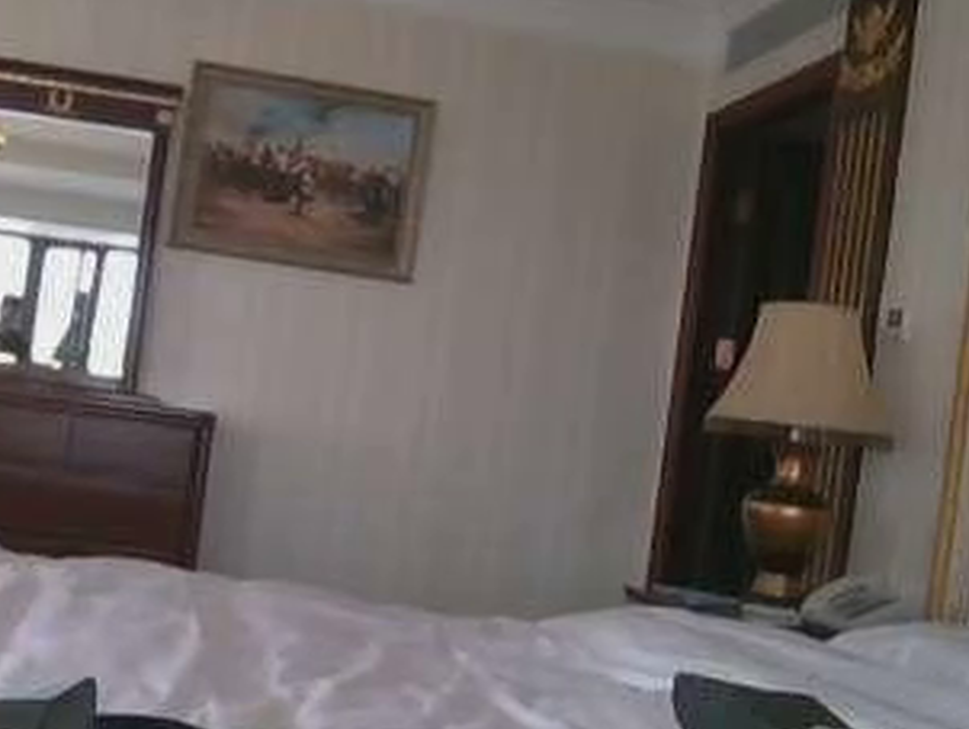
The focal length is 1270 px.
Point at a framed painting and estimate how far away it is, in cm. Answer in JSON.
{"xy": [303, 171], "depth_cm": 411.2}
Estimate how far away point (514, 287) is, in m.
4.228
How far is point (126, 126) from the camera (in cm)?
399.0
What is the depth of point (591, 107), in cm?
426.3
